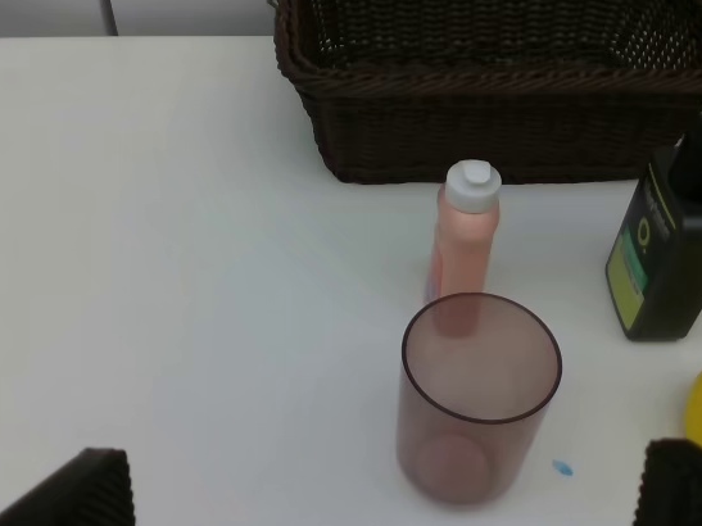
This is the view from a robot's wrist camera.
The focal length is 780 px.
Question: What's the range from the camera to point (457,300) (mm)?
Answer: The camera is 353 mm from point (457,300).

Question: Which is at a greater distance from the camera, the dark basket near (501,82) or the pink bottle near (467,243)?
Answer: It's the dark basket.

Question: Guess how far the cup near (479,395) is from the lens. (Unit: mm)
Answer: I'd say 371 mm.

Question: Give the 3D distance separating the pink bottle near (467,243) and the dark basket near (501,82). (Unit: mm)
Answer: They're about 128 mm apart.

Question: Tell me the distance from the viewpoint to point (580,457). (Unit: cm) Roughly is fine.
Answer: Approximately 42 cm.

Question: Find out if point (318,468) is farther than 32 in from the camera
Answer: no

